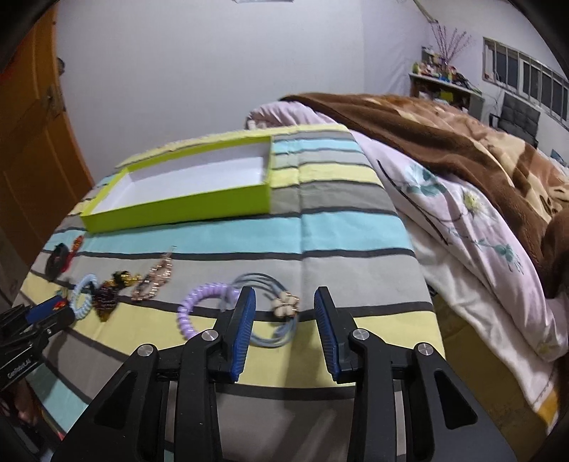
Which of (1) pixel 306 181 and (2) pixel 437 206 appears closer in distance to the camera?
(1) pixel 306 181

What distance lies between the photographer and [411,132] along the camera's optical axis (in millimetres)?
458

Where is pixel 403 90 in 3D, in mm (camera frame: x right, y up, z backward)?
(1193, 1465, -1538)

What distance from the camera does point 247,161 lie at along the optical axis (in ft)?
1.007

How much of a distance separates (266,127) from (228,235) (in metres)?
0.566

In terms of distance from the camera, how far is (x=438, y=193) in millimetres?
287

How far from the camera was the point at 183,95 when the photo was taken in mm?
973

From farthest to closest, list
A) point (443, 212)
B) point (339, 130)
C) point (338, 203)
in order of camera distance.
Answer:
point (339, 130) → point (443, 212) → point (338, 203)

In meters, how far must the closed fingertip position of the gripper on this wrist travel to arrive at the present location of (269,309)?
0.019

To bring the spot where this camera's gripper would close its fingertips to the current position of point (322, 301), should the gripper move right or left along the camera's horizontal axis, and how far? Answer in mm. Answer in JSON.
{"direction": "right", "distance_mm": 19}

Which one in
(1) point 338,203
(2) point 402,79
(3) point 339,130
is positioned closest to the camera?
(1) point 338,203

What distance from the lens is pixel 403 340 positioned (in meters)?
0.111

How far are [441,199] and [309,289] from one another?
0.289 m

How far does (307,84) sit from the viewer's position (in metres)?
1.234

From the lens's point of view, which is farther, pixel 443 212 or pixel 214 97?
pixel 214 97

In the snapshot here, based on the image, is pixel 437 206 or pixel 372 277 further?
pixel 437 206

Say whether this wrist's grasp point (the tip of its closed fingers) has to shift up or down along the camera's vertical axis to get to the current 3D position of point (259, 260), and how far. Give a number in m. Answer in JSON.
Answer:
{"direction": "up", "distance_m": 0.019}

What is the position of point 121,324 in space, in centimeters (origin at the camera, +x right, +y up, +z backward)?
(-13.3, -7.1, -13.4)

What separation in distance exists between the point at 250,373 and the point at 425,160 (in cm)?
49.4

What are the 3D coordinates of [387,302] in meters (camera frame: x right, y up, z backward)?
(0.071, -0.044, -0.132)

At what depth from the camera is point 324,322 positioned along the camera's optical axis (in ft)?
0.296

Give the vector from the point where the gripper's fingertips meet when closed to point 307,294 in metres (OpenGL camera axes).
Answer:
(0.016, -0.001, -0.017)

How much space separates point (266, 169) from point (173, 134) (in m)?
1.171

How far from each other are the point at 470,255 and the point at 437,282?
0.227 ft

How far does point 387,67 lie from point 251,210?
6.877ft

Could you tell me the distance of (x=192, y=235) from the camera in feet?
0.663

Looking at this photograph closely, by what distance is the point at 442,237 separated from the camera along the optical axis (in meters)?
0.276
